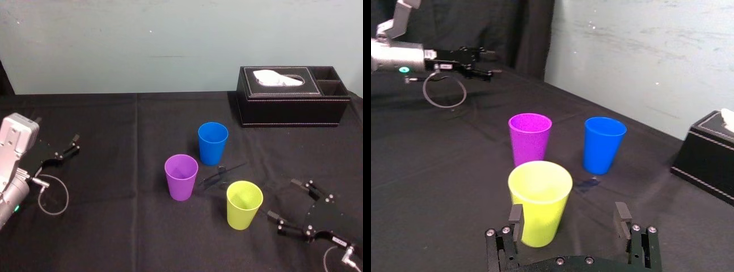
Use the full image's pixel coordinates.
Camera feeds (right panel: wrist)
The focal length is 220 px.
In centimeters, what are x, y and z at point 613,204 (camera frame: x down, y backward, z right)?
(9.4, -32.0, 8.5)

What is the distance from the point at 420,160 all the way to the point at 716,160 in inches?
18.40

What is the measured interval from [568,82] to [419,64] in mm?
733

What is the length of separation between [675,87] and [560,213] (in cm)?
67.0

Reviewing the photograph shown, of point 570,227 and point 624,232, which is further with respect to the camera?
point 570,227

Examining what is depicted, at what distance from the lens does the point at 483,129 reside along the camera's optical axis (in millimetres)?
466

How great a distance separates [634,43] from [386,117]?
767 millimetres

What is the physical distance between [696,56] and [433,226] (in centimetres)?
76.8

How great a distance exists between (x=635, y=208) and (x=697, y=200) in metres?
0.111

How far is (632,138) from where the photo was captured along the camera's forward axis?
0.492 meters

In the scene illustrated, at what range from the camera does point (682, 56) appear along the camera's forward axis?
26.72 inches

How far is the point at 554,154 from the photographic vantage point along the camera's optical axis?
16.34 inches

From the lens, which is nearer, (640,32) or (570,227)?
(570,227)

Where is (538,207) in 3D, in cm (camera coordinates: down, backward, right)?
(6.1, -20.2, -1.5)

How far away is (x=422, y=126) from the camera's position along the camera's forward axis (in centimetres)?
45.4

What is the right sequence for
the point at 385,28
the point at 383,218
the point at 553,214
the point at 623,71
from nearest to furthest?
1. the point at 553,214
2. the point at 383,218
3. the point at 385,28
4. the point at 623,71

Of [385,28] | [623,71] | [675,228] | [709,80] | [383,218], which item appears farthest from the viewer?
[623,71]

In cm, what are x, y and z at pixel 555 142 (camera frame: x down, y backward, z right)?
(0.6, -45.2, 0.2)

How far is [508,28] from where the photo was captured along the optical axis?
0.895 m

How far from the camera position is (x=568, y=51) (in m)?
1.016

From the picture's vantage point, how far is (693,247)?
0.271 meters

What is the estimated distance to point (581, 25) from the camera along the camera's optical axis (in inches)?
36.53

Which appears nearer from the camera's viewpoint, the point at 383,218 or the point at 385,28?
the point at 383,218
